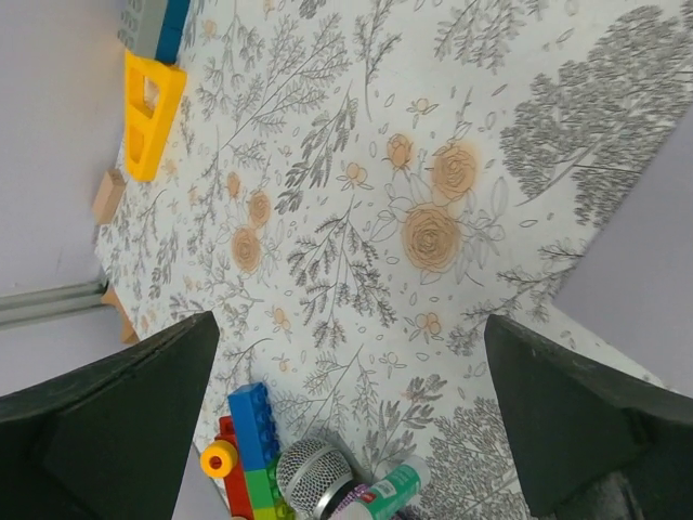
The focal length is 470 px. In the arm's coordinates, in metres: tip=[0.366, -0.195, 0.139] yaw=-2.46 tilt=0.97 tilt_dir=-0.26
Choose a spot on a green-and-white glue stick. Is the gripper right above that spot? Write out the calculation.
Green-and-white glue stick: at (388, 495)
Going straight down, the gripper lands at: (509, 275)
Offset right in the image ~ -0.051 m
Offset up in the image ~ -0.130 m
Image right, in the arm's axes = (cos(yaw), sin(yaw)) = (cos(-2.46), sin(-2.46)) = (-0.777, -0.630)
Image up, in the arm's axes = (-sin(yaw), cos(yaw)) = (0.630, -0.777)
Move = offset right * image right + offset up * image up = -0.051 * (-0.777, -0.630) + (-0.130) * (0.630, -0.777) = (-0.042, 0.133) m
Goal = tip + move = (0.366, -0.195) + (-0.042, 0.133) = (0.324, -0.062) m
Length of the move = sqrt((-0.042)**2 + 0.133**2) = 0.139 m
Lined up (within 0.02 m)? 0.139 >= 0.02, so no
